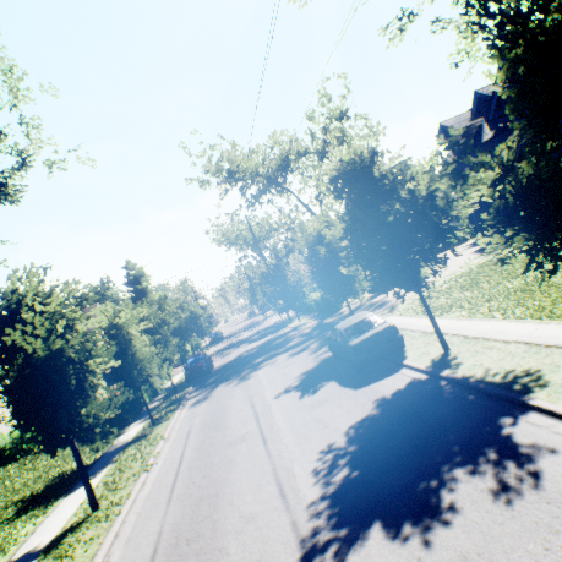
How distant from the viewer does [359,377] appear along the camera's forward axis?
531 inches

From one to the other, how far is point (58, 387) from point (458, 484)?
9152mm

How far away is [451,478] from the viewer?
254 inches

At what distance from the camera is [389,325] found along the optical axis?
531 inches

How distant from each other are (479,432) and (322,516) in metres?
3.15

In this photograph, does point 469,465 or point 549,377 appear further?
point 549,377

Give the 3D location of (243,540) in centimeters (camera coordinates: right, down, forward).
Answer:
(-68, 448, 705)

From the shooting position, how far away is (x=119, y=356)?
18.1 meters

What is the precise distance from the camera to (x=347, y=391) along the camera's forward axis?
12.6 metres

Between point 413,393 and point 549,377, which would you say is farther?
point 413,393

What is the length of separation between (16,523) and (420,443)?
13.1 m

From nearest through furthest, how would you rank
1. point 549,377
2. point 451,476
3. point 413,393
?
point 451,476, point 549,377, point 413,393

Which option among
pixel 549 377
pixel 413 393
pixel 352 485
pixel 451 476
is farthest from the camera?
pixel 413 393

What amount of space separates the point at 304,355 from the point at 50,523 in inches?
507

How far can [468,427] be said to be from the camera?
7688 mm

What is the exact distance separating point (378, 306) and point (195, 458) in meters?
17.3

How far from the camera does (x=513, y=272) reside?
17.9m

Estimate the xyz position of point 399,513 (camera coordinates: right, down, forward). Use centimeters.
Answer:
(174, 342, 612)

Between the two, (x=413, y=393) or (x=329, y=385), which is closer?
(x=413, y=393)

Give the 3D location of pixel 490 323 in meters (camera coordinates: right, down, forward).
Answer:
(6.64, 1.33, 12.97)

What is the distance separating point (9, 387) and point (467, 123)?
117 feet

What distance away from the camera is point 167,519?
356 inches

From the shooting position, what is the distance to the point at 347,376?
46.6 ft
